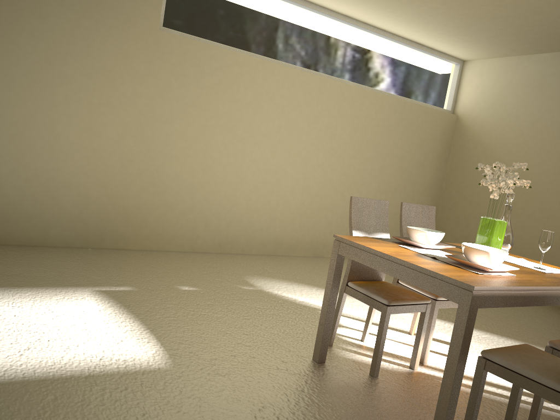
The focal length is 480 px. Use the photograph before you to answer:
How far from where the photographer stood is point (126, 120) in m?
4.70

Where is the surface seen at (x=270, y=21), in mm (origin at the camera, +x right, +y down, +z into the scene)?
(-107, -2110, 5415)

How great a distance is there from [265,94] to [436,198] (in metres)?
3.21

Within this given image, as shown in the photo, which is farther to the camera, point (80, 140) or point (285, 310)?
point (80, 140)

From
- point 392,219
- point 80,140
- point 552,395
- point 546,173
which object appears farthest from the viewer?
point 392,219

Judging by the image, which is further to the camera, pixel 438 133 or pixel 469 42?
pixel 438 133

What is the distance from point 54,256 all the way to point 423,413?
332 centimetres

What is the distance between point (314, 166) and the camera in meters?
5.93

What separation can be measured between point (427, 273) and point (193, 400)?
126cm

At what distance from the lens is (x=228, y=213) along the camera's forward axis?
545 cm

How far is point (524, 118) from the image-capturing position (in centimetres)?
620

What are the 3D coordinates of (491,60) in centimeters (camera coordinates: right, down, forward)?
(291, -205, 667)

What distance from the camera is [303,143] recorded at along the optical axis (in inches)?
228

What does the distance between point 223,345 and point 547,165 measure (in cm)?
483

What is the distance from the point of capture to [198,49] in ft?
16.2

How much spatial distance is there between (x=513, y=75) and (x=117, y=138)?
505cm

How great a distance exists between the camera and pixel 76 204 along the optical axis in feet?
15.1

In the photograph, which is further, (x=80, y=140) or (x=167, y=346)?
(x=80, y=140)

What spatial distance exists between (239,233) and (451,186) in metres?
3.38

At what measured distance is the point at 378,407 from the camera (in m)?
2.52

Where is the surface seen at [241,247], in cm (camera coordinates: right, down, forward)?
(-45, 43, 561)

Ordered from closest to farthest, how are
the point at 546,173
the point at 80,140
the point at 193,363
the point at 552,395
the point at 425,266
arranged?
the point at 552,395 < the point at 425,266 < the point at 193,363 < the point at 80,140 < the point at 546,173

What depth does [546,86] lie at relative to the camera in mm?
5983
